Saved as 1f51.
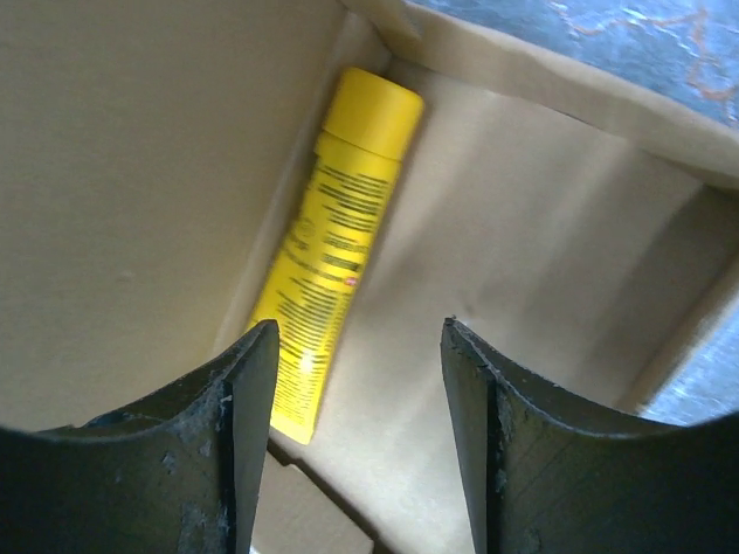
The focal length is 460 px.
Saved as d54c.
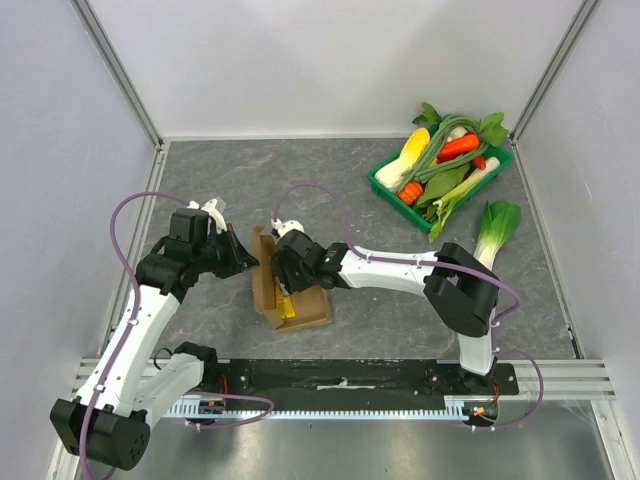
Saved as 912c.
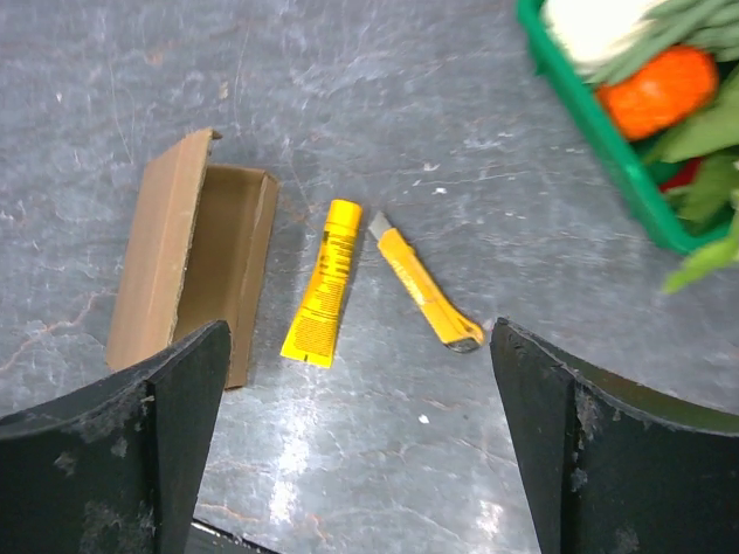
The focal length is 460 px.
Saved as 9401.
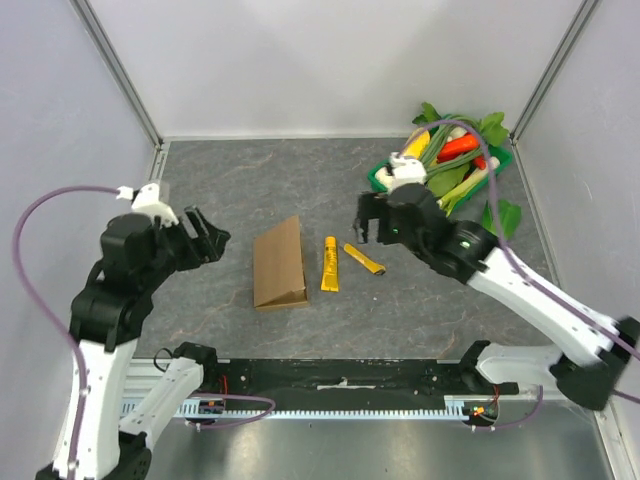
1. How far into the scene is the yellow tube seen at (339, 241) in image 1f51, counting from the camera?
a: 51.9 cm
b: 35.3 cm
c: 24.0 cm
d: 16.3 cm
d
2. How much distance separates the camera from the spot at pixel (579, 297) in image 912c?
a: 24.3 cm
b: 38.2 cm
b
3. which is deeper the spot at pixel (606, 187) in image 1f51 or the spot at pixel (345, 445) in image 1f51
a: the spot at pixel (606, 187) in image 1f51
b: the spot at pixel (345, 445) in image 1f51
b
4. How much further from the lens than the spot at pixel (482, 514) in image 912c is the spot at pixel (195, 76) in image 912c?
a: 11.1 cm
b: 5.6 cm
a
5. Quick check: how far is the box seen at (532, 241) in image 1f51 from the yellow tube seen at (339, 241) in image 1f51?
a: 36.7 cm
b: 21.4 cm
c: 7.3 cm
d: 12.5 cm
c
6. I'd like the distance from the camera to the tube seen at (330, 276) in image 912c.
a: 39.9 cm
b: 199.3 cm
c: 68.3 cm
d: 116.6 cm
a
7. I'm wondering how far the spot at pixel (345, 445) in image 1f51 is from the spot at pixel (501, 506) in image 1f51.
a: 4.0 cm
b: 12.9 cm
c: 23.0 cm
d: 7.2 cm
b
